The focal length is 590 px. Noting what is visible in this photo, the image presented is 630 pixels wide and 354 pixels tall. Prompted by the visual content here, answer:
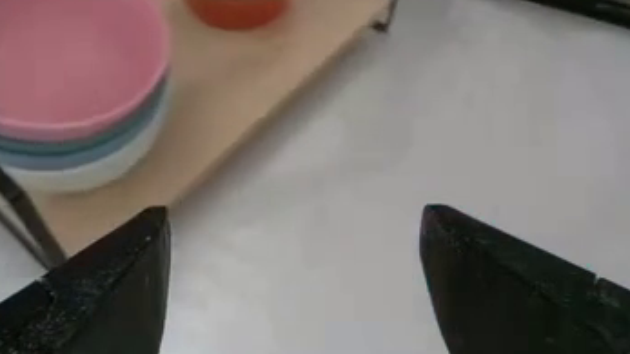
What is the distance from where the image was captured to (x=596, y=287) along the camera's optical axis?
3.05 inches

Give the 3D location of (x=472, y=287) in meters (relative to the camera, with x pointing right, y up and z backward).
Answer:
(0.023, -0.016, -0.091)

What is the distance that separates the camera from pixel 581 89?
2.069ft

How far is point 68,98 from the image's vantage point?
1.272 ft

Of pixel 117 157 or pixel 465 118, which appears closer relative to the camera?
pixel 117 157

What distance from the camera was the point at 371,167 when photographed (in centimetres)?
54.9

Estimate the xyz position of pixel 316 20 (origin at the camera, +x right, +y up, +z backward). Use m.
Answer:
(0.000, 0.155, -0.576)

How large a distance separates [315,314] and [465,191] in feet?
0.59

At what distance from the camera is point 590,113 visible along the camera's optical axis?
61.5cm

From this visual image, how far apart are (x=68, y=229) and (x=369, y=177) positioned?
0.864 feet

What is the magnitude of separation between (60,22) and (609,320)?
0.42m

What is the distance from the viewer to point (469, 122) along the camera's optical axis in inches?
23.21

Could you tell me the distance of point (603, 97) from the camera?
628mm

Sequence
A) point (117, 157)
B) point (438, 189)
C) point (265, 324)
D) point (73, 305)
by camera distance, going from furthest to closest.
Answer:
point (438, 189), point (265, 324), point (117, 157), point (73, 305)

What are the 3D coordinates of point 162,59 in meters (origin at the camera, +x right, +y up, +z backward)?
(-0.103, 0.079, -0.381)

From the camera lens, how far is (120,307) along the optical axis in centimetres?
7.4

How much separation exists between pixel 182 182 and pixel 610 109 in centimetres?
43.5

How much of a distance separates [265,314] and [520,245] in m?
0.39

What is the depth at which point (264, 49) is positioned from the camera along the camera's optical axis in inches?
21.59

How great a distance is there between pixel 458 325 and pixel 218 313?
0.39 m

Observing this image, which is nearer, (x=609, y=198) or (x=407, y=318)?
(x=407, y=318)

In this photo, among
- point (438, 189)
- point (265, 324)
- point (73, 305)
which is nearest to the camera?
point (73, 305)

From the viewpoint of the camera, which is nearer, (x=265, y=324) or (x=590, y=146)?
(x=265, y=324)
